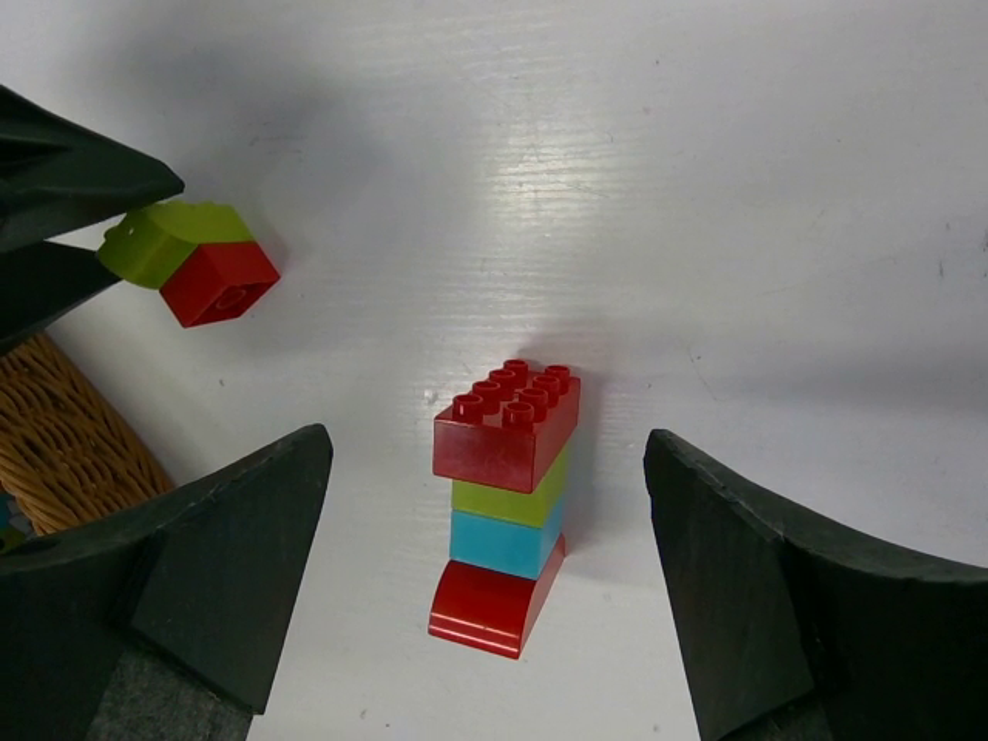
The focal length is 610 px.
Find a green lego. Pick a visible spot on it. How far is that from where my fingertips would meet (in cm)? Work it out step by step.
Where the fingertips would meet: pixel (484, 442), depth: about 14.9 cm
Green lego: pixel (156, 238), depth: about 22.2 cm
Forward = object depth - fingertip depth = 22.2 - 14.9 = 7.3 cm
Right of the fingertips: about -12.4 cm
Down from the fingertips: about -6.6 cm
Straight-line distance = sqrt(forward^2 + right^2 + down^2) = sqrt(7.3^2 + (-12.4)^2 + (-6.6)^2) = 15.8 cm
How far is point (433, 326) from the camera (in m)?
0.242
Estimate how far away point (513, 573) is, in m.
0.199
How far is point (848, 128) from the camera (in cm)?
18.4
